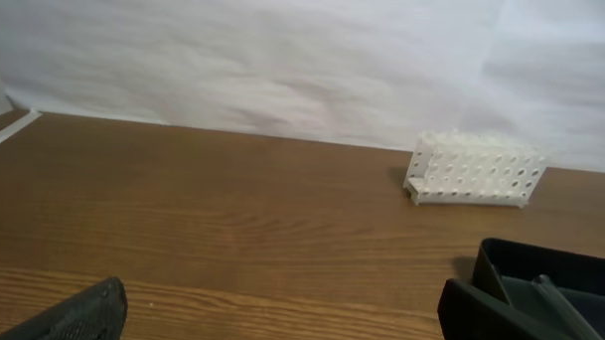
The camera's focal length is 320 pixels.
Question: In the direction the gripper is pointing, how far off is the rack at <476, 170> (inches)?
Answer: ~13.3in

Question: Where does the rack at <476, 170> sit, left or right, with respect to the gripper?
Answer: right

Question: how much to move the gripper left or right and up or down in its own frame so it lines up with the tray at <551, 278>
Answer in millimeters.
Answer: right: 284mm / down: 171mm

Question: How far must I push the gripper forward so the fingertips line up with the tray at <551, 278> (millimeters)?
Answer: ~195mm

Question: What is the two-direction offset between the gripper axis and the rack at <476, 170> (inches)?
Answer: right: 10.3in / down: 4.3in

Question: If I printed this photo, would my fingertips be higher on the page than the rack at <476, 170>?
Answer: no

